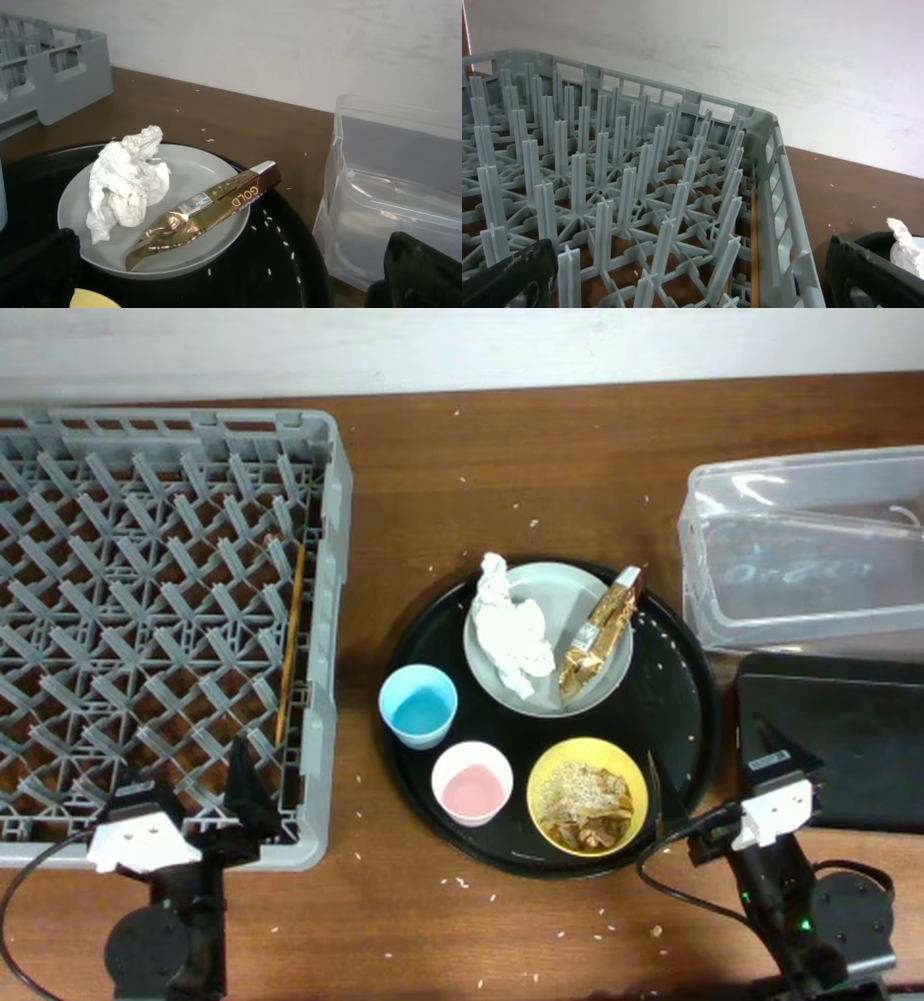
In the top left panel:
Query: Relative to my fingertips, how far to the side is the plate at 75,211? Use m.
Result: left by 0.152
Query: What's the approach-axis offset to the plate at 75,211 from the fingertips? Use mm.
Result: 177
